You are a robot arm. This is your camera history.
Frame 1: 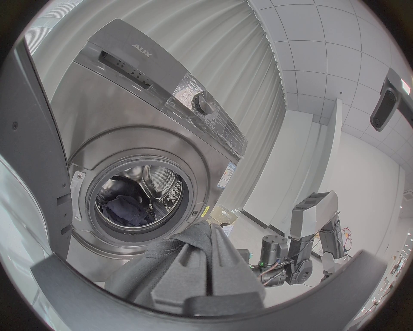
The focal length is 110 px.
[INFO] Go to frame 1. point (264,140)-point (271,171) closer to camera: Point (264,140).
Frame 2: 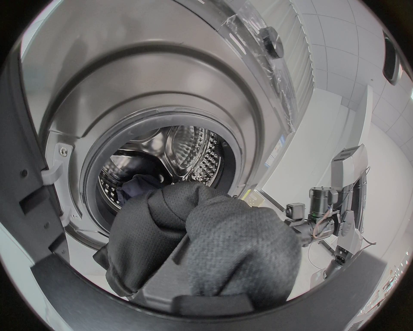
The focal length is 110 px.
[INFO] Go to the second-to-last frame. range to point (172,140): 0.262 m.
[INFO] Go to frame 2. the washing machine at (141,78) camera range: 0.085 m.
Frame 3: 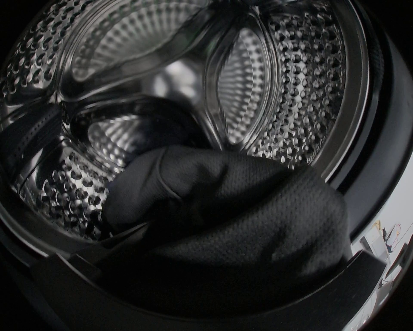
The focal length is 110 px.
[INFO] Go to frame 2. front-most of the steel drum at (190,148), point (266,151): Point (266,151).
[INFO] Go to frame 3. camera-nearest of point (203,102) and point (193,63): Point (193,63).
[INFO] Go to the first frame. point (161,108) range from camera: 0.204 m.
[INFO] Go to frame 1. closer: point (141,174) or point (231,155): Point (231,155).
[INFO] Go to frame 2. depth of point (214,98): 0.141 m.
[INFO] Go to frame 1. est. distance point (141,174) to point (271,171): 2.480 m.
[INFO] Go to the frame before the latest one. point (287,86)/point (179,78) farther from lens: Point (287,86).
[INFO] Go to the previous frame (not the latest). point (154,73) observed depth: 0.089 m.
